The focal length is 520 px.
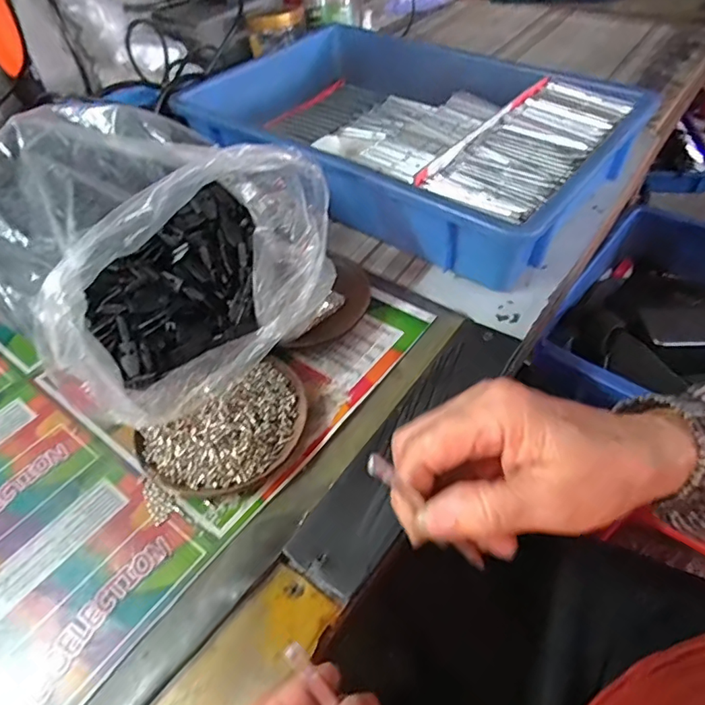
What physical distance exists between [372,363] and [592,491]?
21.5 centimetres

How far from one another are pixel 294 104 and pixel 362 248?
13.21 inches

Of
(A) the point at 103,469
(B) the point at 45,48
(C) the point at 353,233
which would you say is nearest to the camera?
(A) the point at 103,469

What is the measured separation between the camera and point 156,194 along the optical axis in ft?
1.054

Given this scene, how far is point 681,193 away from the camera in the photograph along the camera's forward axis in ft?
5.490

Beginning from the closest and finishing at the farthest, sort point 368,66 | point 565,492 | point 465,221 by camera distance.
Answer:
point 565,492 → point 465,221 → point 368,66

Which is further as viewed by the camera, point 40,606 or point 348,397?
point 348,397

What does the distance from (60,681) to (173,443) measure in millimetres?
134

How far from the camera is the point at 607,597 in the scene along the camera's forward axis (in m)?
0.372

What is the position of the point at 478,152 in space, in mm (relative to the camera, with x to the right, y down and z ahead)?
(115, -183, 477)

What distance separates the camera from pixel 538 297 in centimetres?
45.6

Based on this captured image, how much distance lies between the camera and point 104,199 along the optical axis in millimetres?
338

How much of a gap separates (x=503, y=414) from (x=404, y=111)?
55.8 centimetres

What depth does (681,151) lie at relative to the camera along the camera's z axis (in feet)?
5.255

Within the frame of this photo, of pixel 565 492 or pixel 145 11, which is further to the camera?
pixel 145 11

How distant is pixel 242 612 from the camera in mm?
286

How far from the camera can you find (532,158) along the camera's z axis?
1.519 feet

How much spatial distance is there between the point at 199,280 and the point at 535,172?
0.981 ft

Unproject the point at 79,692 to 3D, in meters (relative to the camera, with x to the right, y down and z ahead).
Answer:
(-0.139, 0.173, 0.265)

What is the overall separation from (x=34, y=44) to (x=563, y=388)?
27.86 inches

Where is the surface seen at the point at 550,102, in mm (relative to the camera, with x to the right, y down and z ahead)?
(201, -255, 530)

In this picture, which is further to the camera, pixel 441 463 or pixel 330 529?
pixel 330 529

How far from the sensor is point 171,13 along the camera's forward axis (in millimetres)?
680
